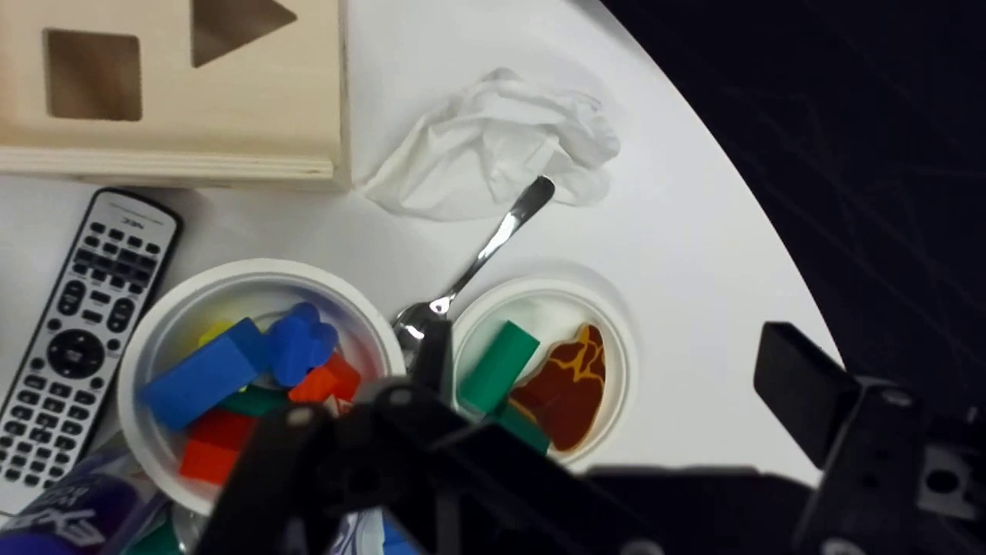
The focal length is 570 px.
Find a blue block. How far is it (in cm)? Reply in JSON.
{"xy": [231, 359], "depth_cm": 29.9}
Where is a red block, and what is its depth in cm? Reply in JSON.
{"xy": [224, 428], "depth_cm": 32.5}
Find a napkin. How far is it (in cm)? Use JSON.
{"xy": [514, 132], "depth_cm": 36.5}
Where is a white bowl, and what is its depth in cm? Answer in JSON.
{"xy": [255, 287], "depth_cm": 33.2}
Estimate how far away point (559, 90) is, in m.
0.36
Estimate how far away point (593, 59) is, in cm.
40.4
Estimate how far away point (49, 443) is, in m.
0.34
